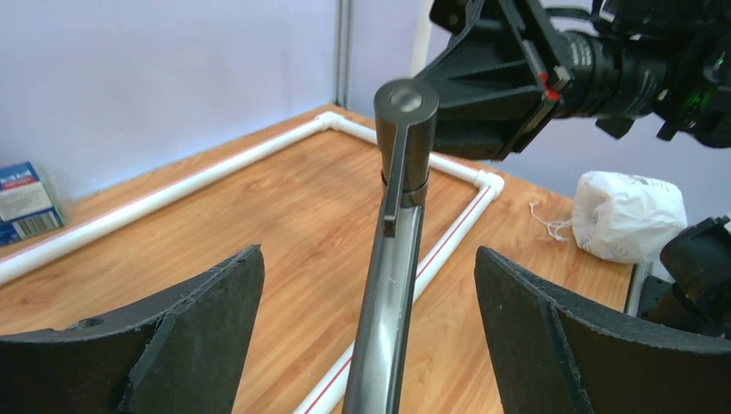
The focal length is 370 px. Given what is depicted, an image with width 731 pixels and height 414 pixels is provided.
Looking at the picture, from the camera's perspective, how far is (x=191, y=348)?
3.47 inches

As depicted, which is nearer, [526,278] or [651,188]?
[526,278]

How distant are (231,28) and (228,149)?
8.63 inches

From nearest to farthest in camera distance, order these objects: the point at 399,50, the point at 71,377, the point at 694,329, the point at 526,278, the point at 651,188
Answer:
the point at 71,377
the point at 526,278
the point at 694,329
the point at 651,188
the point at 399,50

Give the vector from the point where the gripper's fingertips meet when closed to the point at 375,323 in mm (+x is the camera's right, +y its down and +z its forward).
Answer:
(3, 37, 29)

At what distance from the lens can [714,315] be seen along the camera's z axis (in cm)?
36.7

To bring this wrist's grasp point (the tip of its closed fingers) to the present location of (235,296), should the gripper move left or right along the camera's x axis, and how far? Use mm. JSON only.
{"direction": "left", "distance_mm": 42}

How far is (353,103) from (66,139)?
62.5cm

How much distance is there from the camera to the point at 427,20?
584 millimetres

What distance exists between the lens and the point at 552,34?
218 millimetres

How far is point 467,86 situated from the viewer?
0.211 m

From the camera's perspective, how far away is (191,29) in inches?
24.12

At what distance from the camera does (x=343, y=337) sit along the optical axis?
0.410 metres

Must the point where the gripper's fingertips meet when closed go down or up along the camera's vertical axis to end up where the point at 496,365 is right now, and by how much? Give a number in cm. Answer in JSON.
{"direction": "down", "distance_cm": 3.4}

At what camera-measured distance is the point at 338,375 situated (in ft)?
1.178

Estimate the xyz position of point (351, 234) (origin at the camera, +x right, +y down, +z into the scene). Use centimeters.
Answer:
(-3.1, 3.5, 55.0)

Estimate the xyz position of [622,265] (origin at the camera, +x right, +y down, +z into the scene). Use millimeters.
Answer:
(373, 81, 549)

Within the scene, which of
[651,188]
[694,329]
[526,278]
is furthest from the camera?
[651,188]

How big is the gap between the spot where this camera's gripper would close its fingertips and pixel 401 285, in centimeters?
4.7

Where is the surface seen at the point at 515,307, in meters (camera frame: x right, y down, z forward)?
(0.042, 0.028, 0.109)

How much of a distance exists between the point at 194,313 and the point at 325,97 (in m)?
0.924

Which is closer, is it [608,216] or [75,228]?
[75,228]

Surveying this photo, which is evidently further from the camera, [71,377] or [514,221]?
[514,221]

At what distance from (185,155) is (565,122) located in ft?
2.326

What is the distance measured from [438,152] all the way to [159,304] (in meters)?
0.183

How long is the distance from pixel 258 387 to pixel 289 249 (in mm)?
193

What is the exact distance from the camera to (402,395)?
36.4 cm
